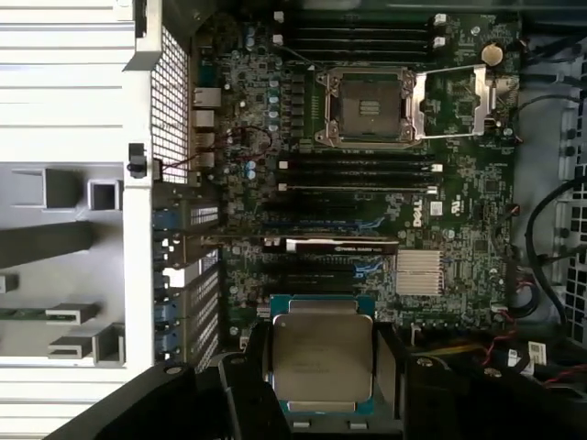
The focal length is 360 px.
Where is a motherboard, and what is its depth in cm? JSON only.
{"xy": [363, 139], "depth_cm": 35.0}
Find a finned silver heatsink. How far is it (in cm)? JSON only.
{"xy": [418, 268], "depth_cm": 35.5}
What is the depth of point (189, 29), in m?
0.293
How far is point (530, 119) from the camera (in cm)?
36.4
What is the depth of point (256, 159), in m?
0.352
